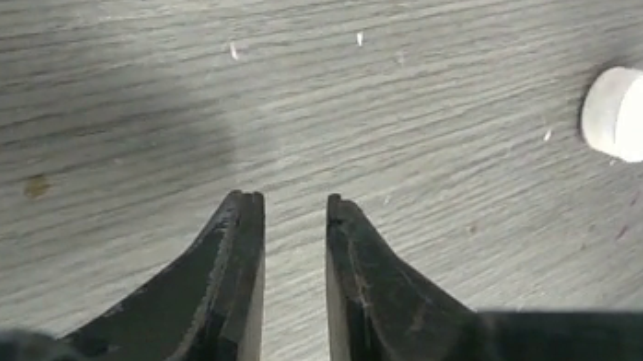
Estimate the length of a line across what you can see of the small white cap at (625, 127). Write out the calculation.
Real size ≈ 3.0 cm
Opposite edges: (621, 158), (634, 71)
Size in pixels = √((634 - 621)² + (158 - 71)²) = 88 px
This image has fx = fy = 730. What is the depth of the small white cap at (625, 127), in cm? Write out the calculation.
Distance from the camera = focal length · real size / size in pixels = 730 · 3.0 / 88 = 24.9 cm
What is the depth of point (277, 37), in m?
0.158
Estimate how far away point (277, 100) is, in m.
0.164
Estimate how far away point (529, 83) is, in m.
0.221
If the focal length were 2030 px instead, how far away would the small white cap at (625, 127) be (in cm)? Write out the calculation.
Distance from the camera = focal length · real size / size in pixels = 2030 · 3.0 / 88 = 69.2 cm
